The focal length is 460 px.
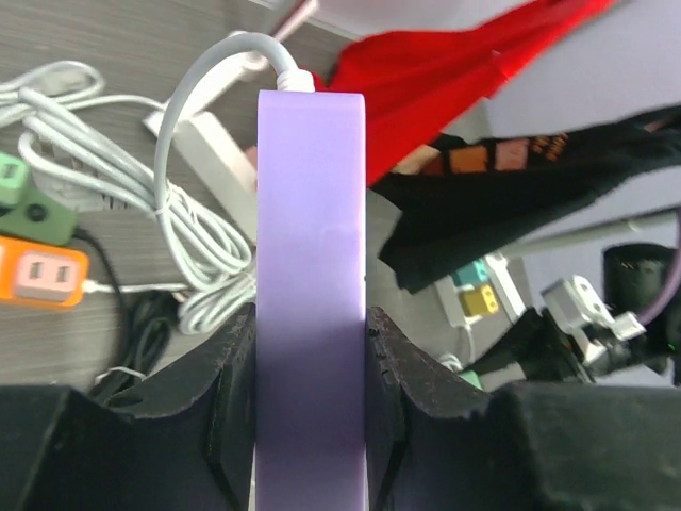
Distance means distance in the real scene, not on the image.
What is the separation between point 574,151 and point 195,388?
21.95 inches

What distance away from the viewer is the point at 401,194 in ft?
1.725

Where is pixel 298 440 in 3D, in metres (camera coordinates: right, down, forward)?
(-0.011, 0.048, 0.119)

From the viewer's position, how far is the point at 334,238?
4.79 inches

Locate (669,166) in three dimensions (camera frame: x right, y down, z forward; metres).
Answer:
(0.269, -0.073, 0.388)

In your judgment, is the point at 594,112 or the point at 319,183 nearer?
the point at 319,183

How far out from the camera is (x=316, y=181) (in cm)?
12.1

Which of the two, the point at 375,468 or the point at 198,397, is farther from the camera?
the point at 375,468

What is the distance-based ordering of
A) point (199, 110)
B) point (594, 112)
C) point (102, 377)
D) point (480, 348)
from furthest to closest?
point (594, 112) → point (480, 348) → point (199, 110) → point (102, 377)

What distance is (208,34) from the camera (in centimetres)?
58.0

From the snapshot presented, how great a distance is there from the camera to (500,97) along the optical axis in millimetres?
995

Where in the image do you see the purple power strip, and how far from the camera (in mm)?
(310, 213), 121 mm

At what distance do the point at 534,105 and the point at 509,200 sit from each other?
638mm

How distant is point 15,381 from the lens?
0.361 meters

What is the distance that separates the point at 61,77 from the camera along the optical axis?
423 mm

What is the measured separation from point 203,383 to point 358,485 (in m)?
0.062

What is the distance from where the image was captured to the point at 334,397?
0.120m

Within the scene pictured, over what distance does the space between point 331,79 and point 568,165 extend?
1.388ft
